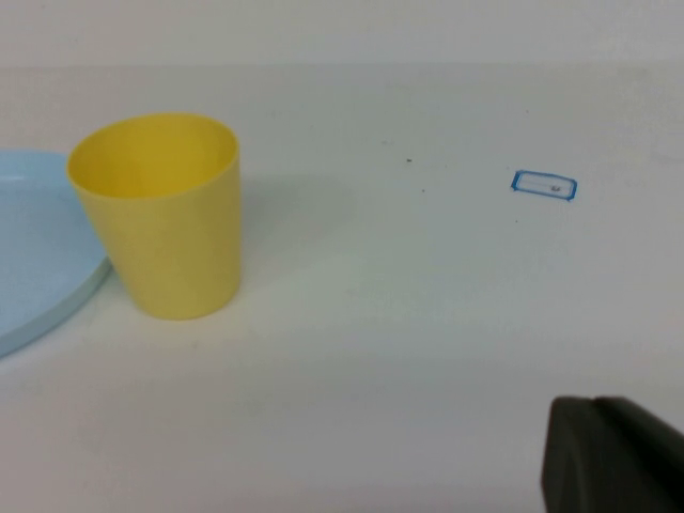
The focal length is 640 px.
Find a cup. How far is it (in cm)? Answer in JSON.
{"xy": [162, 215], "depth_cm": 27.0}
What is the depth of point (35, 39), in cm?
54.8
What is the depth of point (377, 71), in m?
0.512
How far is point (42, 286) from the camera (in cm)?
34.0
